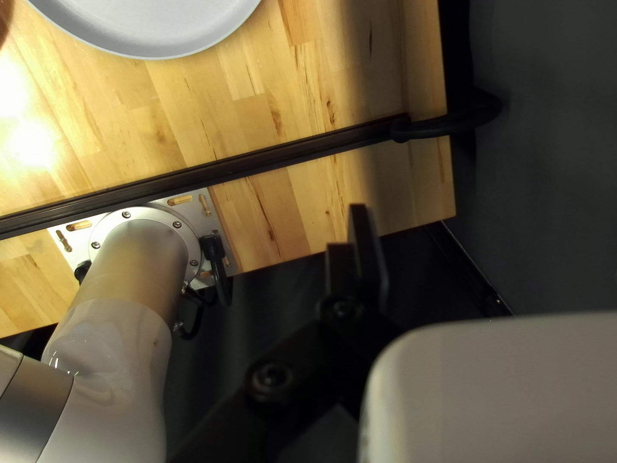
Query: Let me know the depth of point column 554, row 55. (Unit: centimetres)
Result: That's 42.8cm.
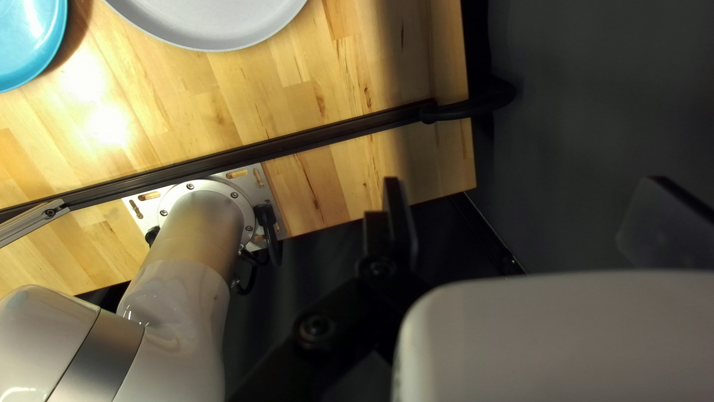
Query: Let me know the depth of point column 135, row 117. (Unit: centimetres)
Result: That's 47.0cm.
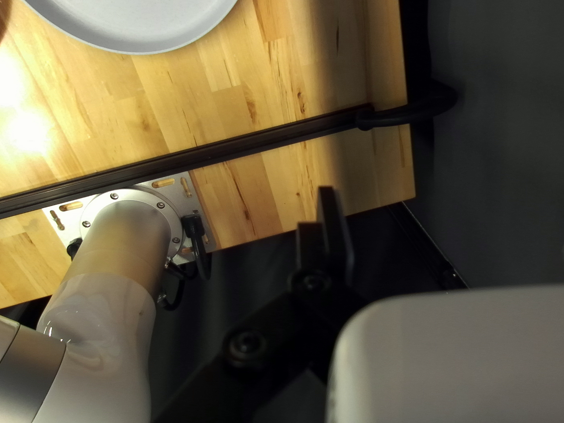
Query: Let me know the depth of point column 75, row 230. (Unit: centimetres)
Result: That's 53.3cm.
